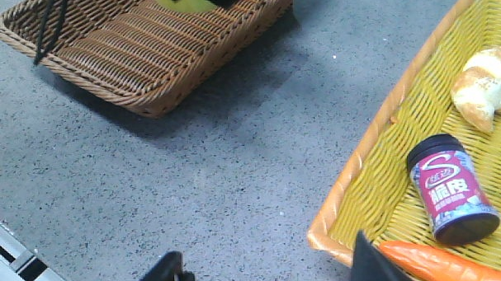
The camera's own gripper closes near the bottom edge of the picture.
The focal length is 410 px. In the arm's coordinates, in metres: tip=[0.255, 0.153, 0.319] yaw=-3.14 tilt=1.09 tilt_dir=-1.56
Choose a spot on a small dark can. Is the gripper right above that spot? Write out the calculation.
Small dark can: at (463, 217)
Where the gripper would land: below the image
Error right in the image ≈ 0.134 m
Error up in the image ≈ 0.113 m
Image right, in the arm's axes = (cos(yaw), sin(yaw)) = (cos(-3.14), sin(-3.14)) = (-1.000, -0.002)
Image up, in the arm's axes = (-sin(yaw), cos(yaw)) = (0.002, -1.000)
Move = error right × image right + error up × image up = 0.134 × (-1.000, -0.002) + 0.113 × (0.002, -1.000) = (-0.134, -0.113) m
Target = tip + move = (0.255, 0.153) + (-0.134, -0.113) = (0.121, 0.040) m
Length of the move = √((-0.134)² + (-0.113)²) = 0.175 m
Lined up (within 0.02 m)? 0.175 ≥ 0.02, so no
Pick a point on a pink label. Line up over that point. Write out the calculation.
Pink label: at (444, 178)
Where the gripper would land: below the image
Error right in the image ≈ 0.131 m
Error up in the image ≈ 0.148 m
Image right, in the arm's axes = (cos(yaw), sin(yaw)) = (cos(-3.14), sin(-3.14)) = (-1.000, -0.002)
Image up, in the arm's axes = (-sin(yaw), cos(yaw)) = (0.002, -1.000)
Move = error right × image right + error up × image up = 0.131 × (-1.000, -0.002) + 0.148 × (0.002, -1.000) = (-0.131, -0.148) m
Target = tip + move = (0.255, 0.153) + (-0.131, -0.148) = (0.124, 0.005) m
Length of the move = √((-0.131)² + (-0.148)²) = 0.198 m
Lined up already (within 0.02 m)? 0.198 ≥ 0.02, so no
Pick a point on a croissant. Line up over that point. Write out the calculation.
Croissant: at (490, 85)
Where the gripper would land: below the image
Error right in the image ≈ 0.203 m
Error up in the image ≈ 0.253 m
Image right, in the arm's axes = (cos(yaw), sin(yaw)) = (cos(-3.14), sin(-3.14)) = (-1.000, -0.002)
Image up, in the arm's axes = (-sin(yaw), cos(yaw)) = (0.002, -1.000)
Move = error right × image right + error up × image up = 0.203 × (-1.000, -0.002) + 0.253 × (0.002, -1.000) = (-0.202, -0.253) m
Target = tip + move = (0.255, 0.153) + (-0.202, -0.253) = (0.053, -0.100) m
Length of the move = √((-0.202)² + (-0.253)²) = 0.324 m
Lined up already (within 0.02 m)? 0.324 ≥ 0.02, so no
